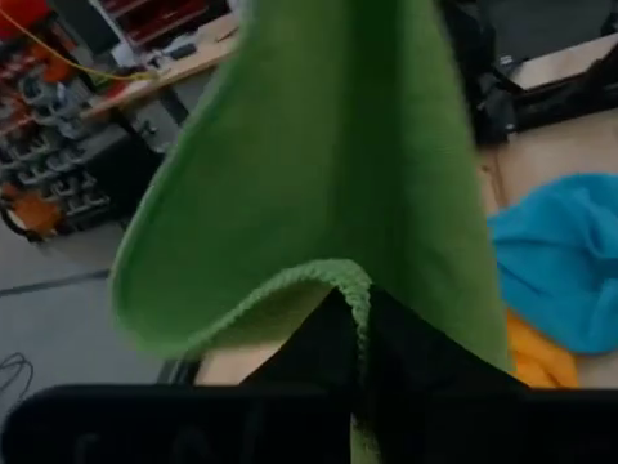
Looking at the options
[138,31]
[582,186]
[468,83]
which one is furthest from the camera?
[138,31]

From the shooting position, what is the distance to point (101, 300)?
2544 millimetres

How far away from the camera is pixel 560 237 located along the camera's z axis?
1.214 feet

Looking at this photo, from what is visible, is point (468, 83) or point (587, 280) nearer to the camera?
point (587, 280)

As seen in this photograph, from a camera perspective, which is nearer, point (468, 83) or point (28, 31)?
point (468, 83)

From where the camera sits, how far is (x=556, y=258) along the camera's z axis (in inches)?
14.53

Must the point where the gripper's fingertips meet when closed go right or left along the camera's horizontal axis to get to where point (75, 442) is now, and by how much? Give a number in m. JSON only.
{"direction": "left", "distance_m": 0.034}

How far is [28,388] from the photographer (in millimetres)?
2303

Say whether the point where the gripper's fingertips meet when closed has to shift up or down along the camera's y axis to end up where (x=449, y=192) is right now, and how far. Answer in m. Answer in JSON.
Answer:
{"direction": "up", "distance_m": 0.033}

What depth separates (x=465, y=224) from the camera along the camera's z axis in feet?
0.451

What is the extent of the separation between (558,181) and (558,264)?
0.107 metres

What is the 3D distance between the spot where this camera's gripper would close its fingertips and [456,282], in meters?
0.046

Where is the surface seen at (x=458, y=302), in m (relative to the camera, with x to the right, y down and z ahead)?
(0.051, 0.024, 0.139)

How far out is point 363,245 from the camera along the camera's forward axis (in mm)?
147

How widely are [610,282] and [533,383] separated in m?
0.105

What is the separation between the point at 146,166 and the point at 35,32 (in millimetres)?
938

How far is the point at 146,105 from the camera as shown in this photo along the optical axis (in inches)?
128.00

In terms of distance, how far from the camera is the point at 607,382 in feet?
1.049

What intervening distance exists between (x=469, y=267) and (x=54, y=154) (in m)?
3.234

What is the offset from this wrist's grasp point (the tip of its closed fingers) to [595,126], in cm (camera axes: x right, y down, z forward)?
(34.5, -15.2, 39.7)

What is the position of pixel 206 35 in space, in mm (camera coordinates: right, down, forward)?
(-549, -1057, 2263)

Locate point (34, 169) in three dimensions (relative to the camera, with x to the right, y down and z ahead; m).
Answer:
(-1.902, -0.433, 2.942)

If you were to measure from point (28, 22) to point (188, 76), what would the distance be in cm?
104.7

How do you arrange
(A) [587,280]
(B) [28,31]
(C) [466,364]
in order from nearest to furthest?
(C) [466,364] < (A) [587,280] < (B) [28,31]

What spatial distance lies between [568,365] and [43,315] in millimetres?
3138

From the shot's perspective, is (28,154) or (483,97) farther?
(28,154)

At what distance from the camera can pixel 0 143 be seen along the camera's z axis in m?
2.924
